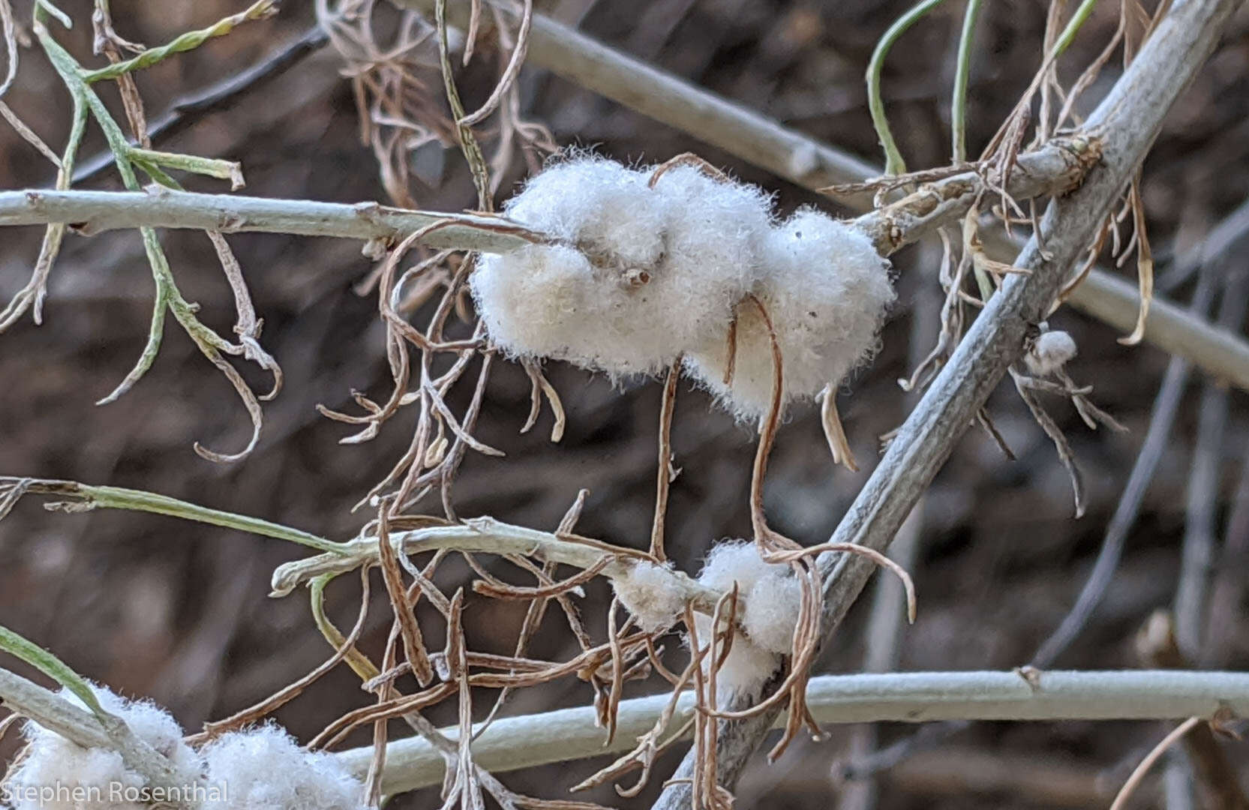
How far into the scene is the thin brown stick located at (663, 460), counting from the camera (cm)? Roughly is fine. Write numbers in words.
fourteen centimetres
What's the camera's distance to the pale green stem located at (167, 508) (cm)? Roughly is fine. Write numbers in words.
thirteen centimetres
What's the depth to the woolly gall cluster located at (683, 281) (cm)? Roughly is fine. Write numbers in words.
thirteen centimetres
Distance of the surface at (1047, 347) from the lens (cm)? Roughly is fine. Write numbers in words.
fifteen centimetres
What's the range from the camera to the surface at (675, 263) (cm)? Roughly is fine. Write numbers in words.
thirteen centimetres
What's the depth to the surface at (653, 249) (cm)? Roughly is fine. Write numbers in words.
thirteen centimetres
